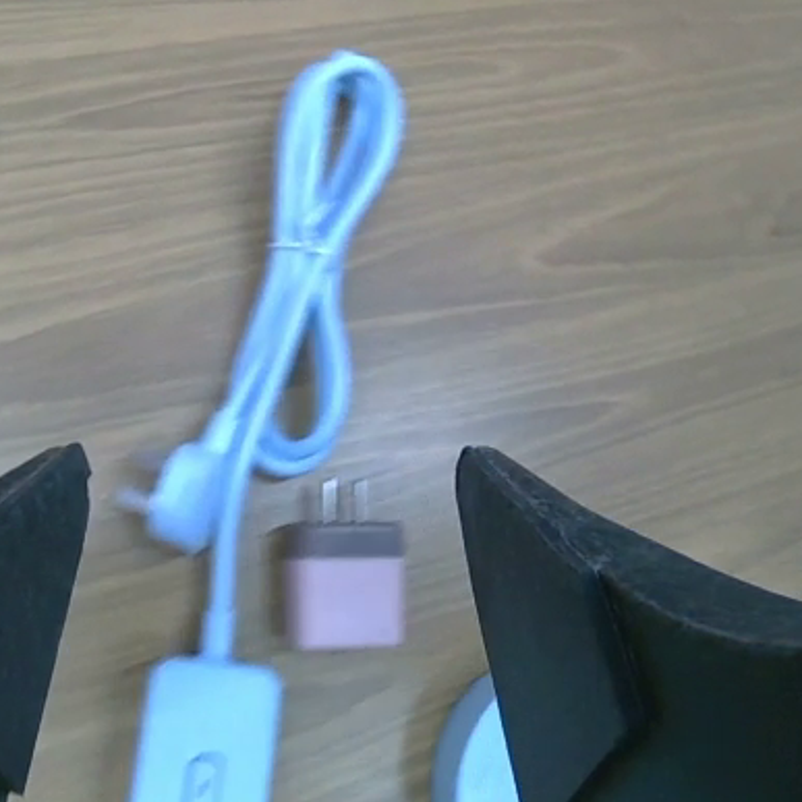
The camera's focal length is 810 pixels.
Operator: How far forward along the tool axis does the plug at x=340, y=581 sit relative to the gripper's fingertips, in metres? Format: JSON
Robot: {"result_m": 0.043}
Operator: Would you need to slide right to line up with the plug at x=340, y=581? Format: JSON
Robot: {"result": true}
